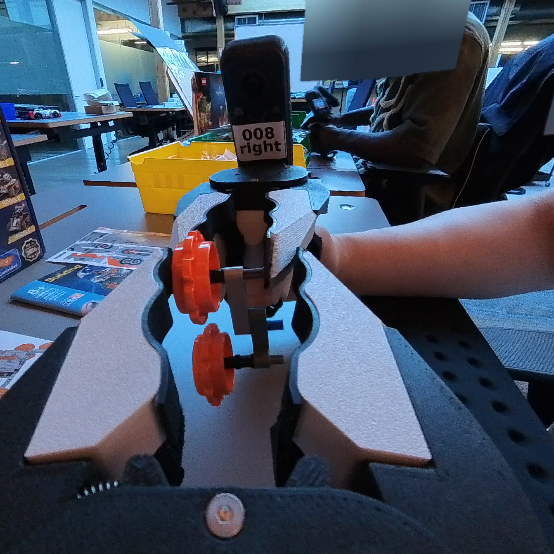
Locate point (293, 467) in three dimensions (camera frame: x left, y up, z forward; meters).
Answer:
(-0.008, -0.115, 0.202)

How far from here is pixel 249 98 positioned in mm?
233

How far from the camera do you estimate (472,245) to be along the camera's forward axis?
0.34 meters

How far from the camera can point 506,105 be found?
1.05 metres

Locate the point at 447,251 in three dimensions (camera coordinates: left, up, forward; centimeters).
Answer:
(-15.6, 2.4, 33.8)

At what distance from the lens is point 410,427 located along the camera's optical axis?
0.07 meters

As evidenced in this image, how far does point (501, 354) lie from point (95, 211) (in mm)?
688

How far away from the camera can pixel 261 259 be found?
23.7cm

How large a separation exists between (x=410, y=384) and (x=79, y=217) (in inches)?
25.71

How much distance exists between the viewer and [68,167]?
170.91 inches

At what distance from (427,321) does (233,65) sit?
26.0cm

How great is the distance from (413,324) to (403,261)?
0.06 m

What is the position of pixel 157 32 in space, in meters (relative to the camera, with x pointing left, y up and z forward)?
(0.504, 1.009, 1.330)

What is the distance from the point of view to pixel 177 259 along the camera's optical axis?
127 millimetres

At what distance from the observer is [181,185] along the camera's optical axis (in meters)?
0.57

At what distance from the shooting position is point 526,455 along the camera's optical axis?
8.00 inches

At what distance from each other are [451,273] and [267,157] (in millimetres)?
209
